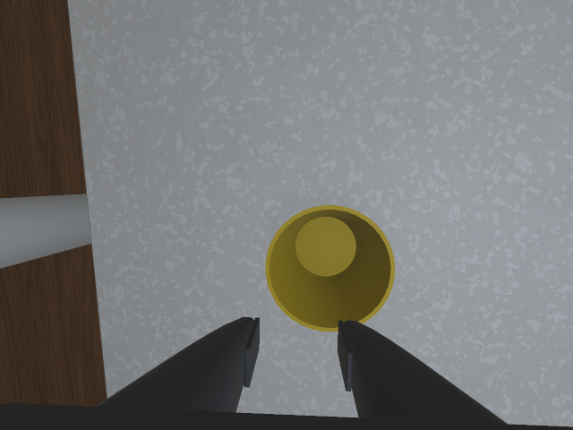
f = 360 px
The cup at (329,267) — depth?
34.1 centimetres
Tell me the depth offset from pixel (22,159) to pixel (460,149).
-76.7 centimetres
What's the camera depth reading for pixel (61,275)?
111.7 centimetres
